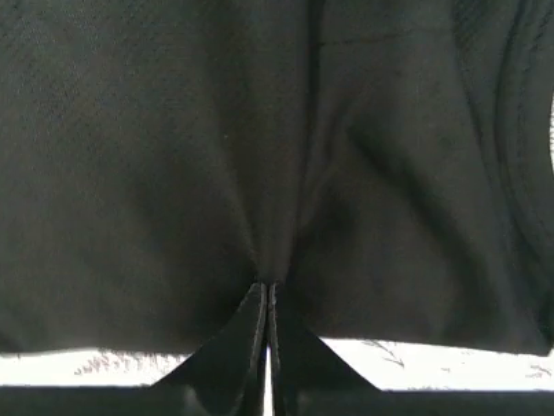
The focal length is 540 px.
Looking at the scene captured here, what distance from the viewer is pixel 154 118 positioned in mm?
133

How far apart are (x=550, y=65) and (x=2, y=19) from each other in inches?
4.97

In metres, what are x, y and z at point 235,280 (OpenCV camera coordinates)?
(-0.011, 0.020, 0.149)

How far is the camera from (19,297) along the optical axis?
15.2cm

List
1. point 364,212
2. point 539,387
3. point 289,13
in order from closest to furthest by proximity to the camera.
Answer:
1. point 289,13
2. point 364,212
3. point 539,387

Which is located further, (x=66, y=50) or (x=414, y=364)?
(x=414, y=364)

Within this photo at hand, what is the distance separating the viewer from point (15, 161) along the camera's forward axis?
0.448ft

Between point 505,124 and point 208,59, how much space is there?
0.072 m

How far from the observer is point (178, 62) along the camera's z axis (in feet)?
0.420

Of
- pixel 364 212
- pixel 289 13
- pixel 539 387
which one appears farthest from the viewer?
pixel 539 387

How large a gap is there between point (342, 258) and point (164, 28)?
0.073 metres

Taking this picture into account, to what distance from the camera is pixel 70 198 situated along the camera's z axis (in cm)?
14.0

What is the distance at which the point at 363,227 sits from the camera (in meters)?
0.143

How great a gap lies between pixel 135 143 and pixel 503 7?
91mm

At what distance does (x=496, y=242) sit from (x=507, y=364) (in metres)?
0.044

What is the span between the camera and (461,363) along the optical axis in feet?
0.525

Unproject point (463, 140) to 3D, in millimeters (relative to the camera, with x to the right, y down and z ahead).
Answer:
(45, -16, 131)

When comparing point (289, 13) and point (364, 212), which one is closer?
point (289, 13)

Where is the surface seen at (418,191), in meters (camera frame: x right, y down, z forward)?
(0.035, -0.004, 0.136)

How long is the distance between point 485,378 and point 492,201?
0.060 meters

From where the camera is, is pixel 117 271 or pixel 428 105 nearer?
pixel 428 105

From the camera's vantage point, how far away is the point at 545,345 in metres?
0.155

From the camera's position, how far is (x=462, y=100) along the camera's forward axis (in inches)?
5.02
